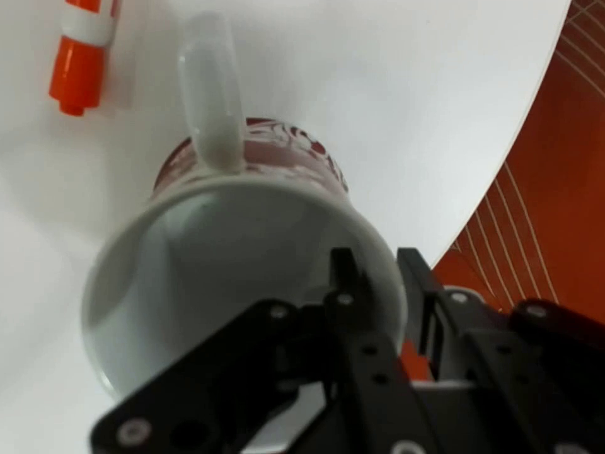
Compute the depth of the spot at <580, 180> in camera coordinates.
21.8 inches.
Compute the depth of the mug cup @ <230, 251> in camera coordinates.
8.7 inches.
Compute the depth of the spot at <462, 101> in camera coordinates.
8.1 inches.
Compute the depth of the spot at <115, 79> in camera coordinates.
7.3 inches.
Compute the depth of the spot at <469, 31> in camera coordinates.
7.7 inches.
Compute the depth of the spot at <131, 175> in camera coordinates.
8.0 inches.
